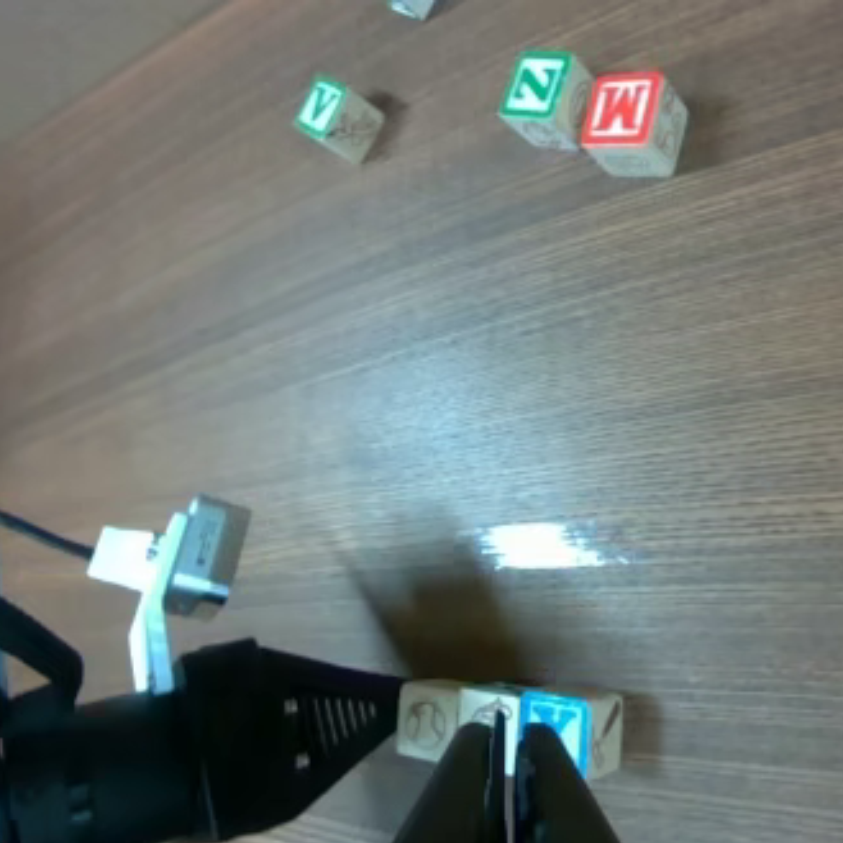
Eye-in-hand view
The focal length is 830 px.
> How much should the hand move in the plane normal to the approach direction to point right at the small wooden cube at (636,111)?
5.0 centimeters right and 6.0 centimeters up
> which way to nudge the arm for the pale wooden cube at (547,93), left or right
right
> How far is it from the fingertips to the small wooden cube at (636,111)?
approximately 29.6 centimeters
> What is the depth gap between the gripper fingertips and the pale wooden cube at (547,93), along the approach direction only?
approximately 31.6 centimeters
